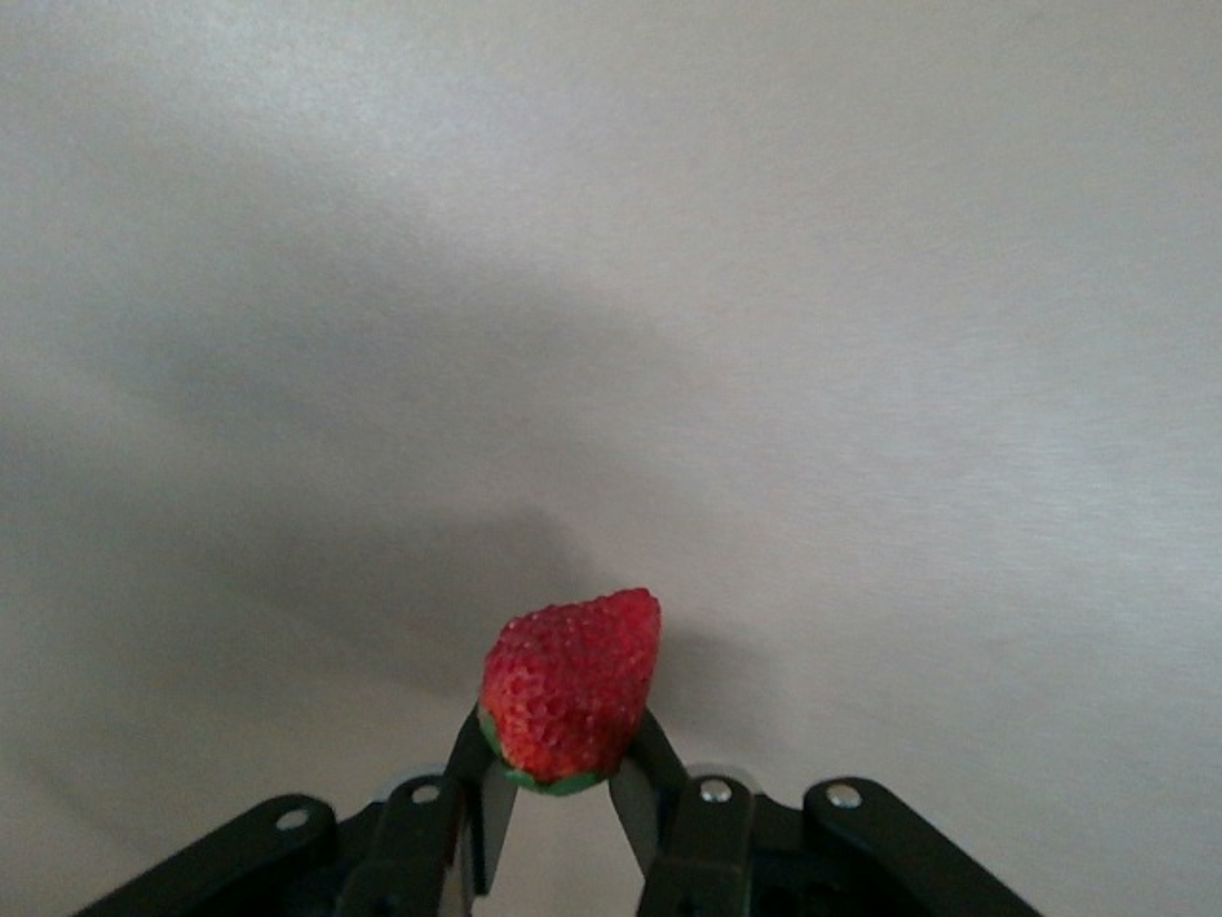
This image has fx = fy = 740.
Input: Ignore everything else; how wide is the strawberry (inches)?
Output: 1.2 inches
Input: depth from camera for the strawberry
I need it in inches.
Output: 4.9 inches
